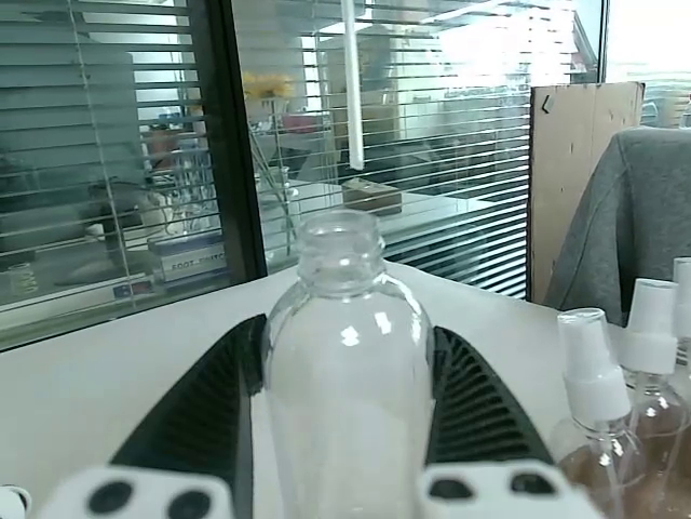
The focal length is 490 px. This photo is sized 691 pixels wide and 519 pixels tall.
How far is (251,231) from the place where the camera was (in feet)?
3.118

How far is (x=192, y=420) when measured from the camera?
0.304 feet
